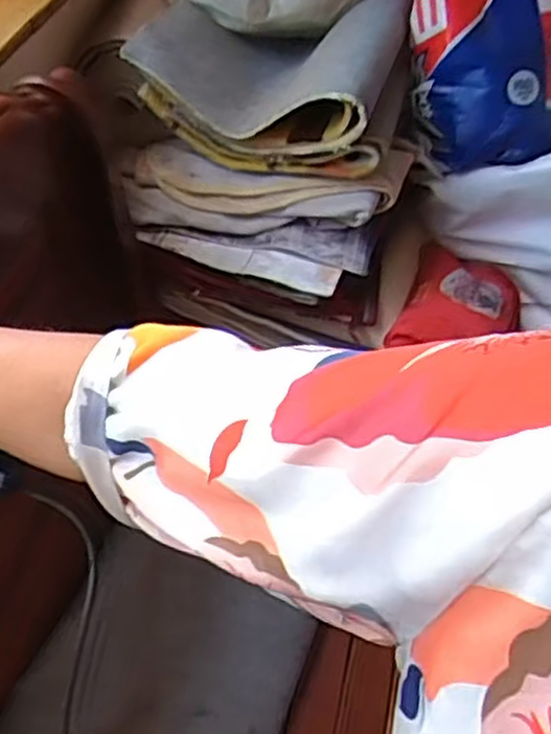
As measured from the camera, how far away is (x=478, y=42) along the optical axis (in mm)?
979

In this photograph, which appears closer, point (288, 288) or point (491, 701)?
point (491, 701)

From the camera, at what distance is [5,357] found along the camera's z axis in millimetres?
421

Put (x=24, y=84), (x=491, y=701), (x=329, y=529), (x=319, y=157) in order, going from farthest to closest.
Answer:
(x=319, y=157) > (x=24, y=84) > (x=329, y=529) > (x=491, y=701)

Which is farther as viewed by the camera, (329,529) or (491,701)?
(329,529)

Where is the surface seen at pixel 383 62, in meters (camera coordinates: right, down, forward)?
(0.138, -0.396, 1.018)

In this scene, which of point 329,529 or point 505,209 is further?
point 505,209

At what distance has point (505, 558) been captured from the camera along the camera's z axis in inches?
9.69

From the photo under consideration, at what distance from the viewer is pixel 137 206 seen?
1.003m

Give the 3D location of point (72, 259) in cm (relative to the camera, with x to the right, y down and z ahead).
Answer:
(-24.6, -13.0, 92.8)

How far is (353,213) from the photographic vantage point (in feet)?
3.312

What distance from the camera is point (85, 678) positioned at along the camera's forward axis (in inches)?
32.20

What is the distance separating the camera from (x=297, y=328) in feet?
3.479

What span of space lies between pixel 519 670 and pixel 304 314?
0.795m

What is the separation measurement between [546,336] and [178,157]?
2.732 ft

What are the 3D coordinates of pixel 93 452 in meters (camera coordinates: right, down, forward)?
(-0.091, 0.042, 0.387)

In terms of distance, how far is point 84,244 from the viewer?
3.009 ft

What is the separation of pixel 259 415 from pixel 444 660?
0.114 metres

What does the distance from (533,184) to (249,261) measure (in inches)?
14.30

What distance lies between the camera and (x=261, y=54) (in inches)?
41.79

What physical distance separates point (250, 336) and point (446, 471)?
32.30 inches

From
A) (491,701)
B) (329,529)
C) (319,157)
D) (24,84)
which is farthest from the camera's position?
(319,157)

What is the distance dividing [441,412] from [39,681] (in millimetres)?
682
